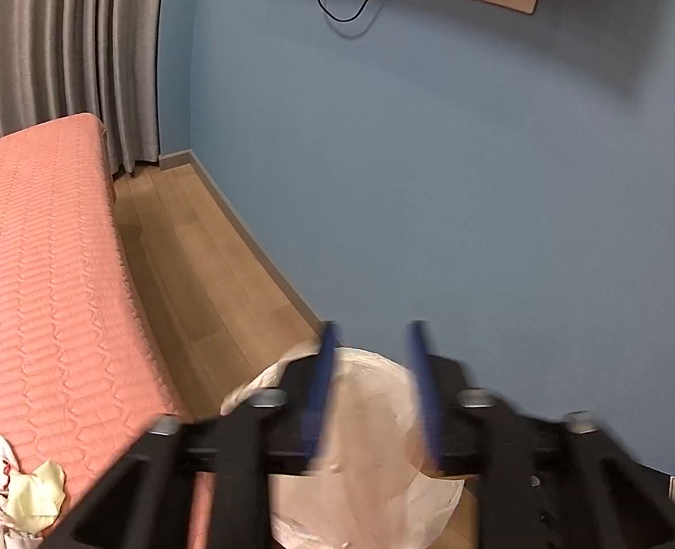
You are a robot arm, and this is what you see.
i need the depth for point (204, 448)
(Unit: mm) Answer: 70
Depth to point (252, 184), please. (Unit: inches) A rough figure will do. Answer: 43
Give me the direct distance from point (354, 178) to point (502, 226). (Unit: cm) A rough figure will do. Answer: 33
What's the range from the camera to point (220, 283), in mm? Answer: 1126
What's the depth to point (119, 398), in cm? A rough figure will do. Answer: 33
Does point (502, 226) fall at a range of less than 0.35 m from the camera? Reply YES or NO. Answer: NO.
